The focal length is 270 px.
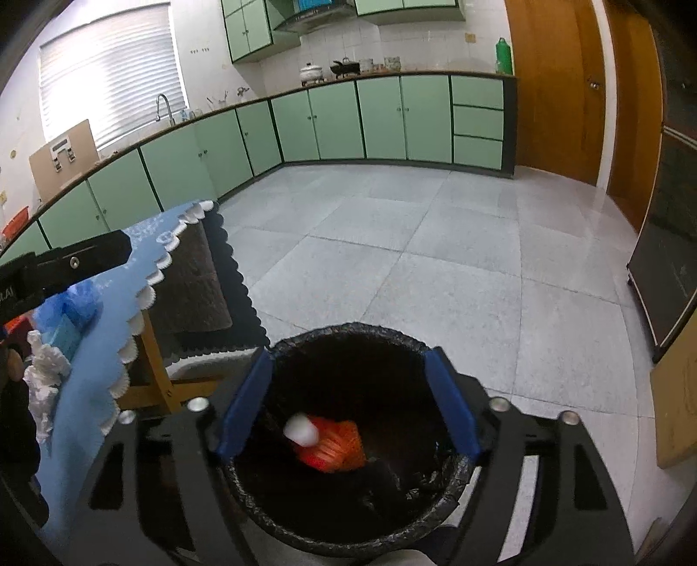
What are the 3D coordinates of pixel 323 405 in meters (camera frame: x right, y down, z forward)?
(-0.052, 0.223, 0.456)

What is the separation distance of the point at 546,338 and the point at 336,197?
53.14 inches

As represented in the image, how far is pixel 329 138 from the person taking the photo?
2.025 m

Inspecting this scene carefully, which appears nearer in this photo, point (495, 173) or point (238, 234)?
point (238, 234)

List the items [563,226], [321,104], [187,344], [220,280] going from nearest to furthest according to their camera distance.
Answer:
[220,280], [187,344], [563,226], [321,104]

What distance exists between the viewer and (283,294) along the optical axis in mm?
952

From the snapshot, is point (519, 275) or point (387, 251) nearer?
point (519, 275)

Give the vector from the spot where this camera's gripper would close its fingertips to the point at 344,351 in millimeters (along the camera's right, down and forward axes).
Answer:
(-11, 67, 283)

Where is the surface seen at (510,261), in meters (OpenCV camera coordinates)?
(0.616, -0.091, 0.901)

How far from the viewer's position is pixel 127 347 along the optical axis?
0.555 feet

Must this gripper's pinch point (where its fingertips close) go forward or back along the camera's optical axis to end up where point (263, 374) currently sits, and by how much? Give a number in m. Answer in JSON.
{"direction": "back", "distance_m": 0.029}

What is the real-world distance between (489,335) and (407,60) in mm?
2279

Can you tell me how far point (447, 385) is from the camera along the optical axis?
0.085 metres

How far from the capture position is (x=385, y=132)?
1778 mm

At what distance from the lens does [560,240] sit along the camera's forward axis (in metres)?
0.961

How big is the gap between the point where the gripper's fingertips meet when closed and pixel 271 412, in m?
0.336

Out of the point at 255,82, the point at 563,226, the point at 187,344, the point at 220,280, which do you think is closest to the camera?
the point at 220,280

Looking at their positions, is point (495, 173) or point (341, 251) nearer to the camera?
point (341, 251)

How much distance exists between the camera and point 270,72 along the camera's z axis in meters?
2.203

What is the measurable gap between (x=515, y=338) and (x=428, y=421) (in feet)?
1.495

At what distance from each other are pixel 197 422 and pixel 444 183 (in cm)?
174.8

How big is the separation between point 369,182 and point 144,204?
1568mm

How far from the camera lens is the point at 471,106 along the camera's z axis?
4.400ft

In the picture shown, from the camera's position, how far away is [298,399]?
426 millimetres

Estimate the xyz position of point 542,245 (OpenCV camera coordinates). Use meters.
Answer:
(0.842, -0.174, 0.949)

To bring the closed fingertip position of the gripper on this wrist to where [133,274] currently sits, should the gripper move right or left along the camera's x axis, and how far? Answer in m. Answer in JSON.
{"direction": "left", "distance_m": 0.262}

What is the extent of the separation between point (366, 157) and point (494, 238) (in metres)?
1.386
